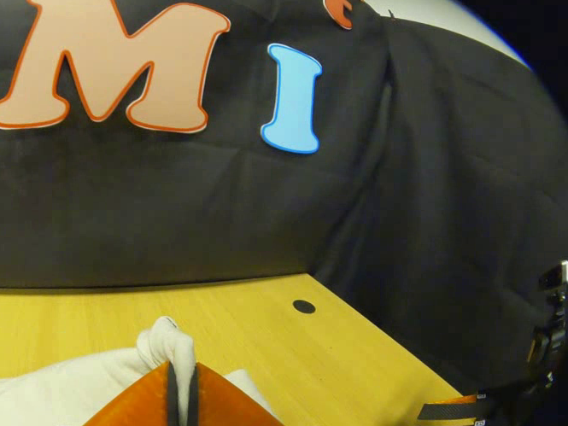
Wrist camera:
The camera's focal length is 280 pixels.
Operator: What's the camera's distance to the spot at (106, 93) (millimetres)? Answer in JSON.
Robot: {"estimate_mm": 290}
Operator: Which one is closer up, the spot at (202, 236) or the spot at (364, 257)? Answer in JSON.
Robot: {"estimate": "spot at (202, 236)"}
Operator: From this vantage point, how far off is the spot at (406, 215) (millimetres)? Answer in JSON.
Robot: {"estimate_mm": 778}
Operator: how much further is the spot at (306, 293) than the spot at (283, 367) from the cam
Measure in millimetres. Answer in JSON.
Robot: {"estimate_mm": 265}
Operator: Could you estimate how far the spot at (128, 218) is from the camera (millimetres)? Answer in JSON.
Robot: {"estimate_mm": 379}
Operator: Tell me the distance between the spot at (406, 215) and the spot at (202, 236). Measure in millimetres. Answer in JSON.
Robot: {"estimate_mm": 610}
